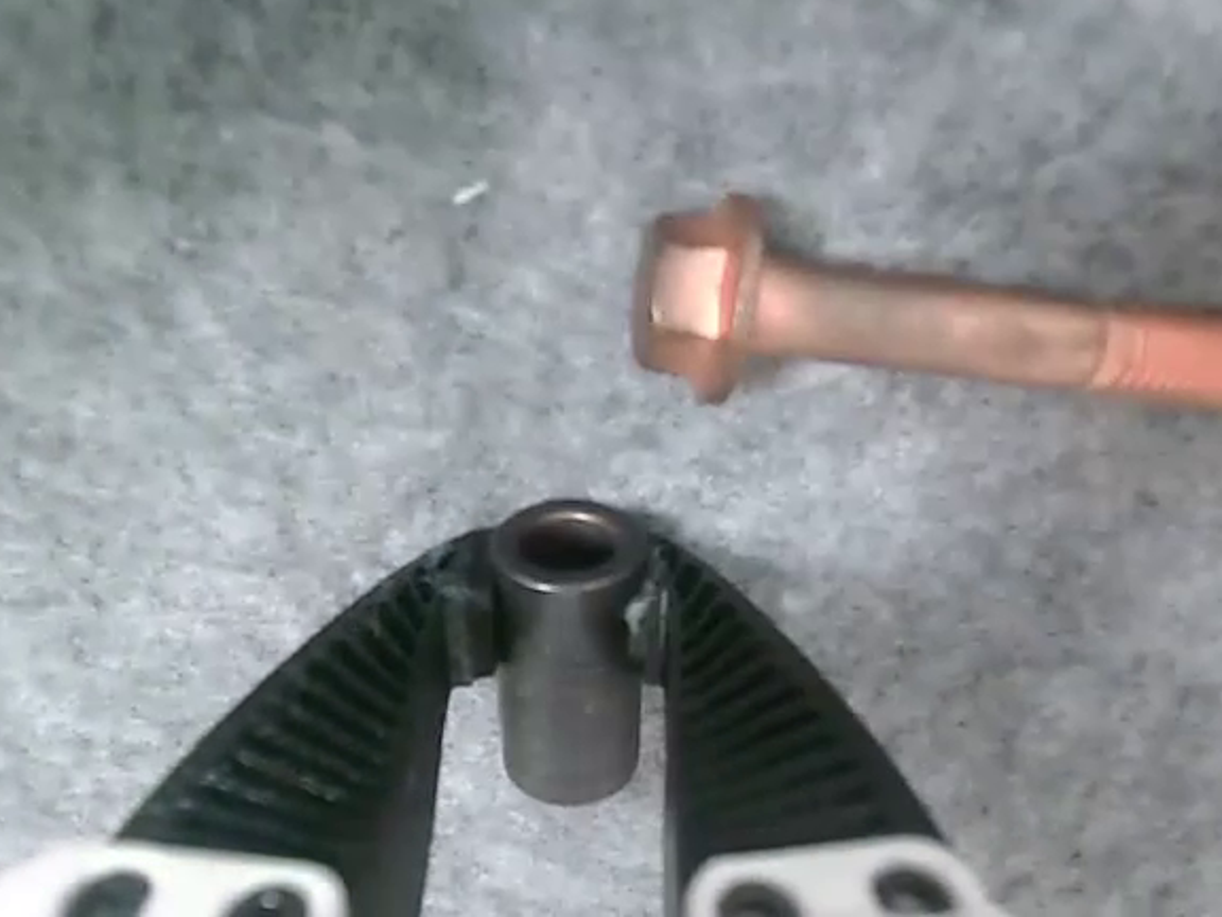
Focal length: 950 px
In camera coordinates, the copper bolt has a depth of 9.5 centimetres.
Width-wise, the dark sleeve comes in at 1.8 centimetres.
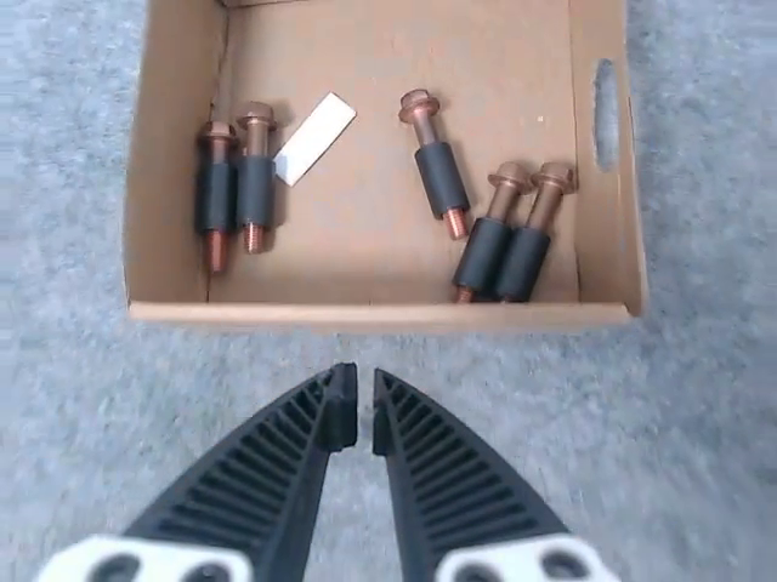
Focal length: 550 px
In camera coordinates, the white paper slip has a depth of 28.2 centimetres.
